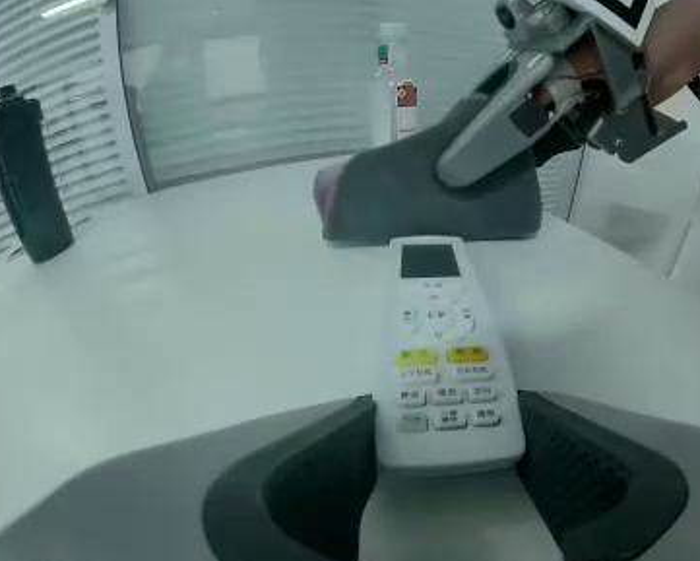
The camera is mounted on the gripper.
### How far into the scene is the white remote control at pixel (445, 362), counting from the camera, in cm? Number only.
9.5

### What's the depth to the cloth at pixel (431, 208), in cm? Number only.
19.3

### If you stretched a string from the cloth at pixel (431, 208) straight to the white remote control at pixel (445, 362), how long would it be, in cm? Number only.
12.8

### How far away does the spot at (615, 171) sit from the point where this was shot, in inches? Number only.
20.8

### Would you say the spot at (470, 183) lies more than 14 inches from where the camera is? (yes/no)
no

